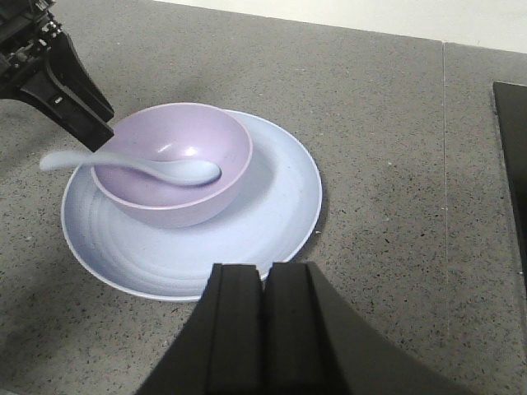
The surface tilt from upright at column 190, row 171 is 82 deg.
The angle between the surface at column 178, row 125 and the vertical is 25 deg.
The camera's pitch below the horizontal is 48 deg.
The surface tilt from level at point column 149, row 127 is 64 deg.
